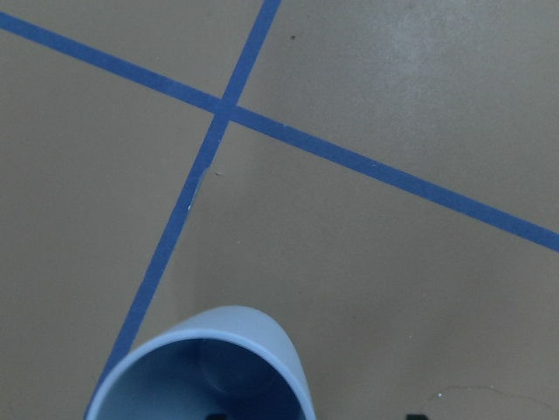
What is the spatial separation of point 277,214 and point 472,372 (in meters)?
0.147

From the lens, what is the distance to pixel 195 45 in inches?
9.70

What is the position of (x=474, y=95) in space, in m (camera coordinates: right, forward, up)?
(0.116, 0.239, 0.067)

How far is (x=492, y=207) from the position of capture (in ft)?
0.775

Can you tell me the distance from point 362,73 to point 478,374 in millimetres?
190

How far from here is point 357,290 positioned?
23.8 cm

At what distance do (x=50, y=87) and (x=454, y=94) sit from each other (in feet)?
0.808

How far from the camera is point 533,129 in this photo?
0.238 m

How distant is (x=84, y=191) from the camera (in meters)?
0.246

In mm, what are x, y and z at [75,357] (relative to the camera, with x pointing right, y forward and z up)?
(-123, 243, -90)

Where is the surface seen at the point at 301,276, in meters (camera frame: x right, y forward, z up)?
(0.013, 0.240, -0.041)

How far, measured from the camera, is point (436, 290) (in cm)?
23.7

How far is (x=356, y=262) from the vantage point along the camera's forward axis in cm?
23.9

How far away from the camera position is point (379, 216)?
9.42 inches

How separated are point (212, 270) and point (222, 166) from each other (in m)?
0.063

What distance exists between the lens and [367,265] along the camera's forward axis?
239 mm

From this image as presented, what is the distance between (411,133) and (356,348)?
0.131 m

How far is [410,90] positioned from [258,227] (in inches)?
4.82
